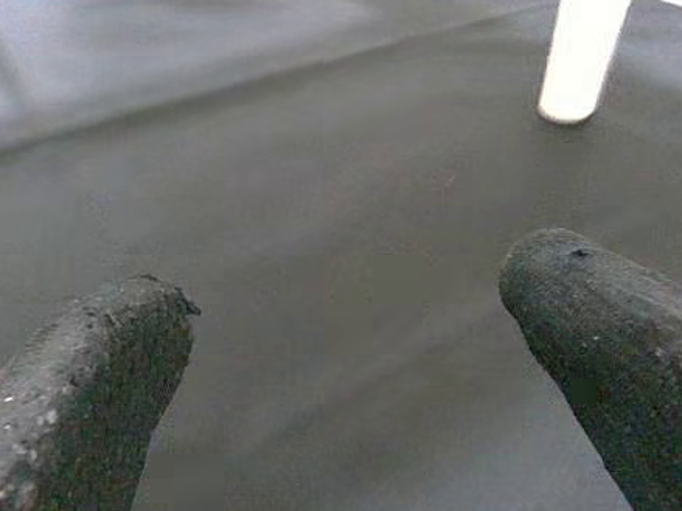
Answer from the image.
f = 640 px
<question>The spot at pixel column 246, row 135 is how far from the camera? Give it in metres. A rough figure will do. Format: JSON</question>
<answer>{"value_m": 0.31}</answer>
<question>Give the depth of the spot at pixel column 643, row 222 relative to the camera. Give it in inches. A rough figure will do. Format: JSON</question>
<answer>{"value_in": 10}</answer>
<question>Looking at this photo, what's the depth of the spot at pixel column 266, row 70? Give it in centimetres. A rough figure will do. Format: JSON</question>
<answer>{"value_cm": 37}</answer>
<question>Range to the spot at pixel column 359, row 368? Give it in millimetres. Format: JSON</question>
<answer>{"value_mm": 202}</answer>
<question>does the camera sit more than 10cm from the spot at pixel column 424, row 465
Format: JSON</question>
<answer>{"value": true}</answer>
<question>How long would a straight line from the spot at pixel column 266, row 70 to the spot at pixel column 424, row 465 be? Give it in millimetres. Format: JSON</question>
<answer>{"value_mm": 266}</answer>
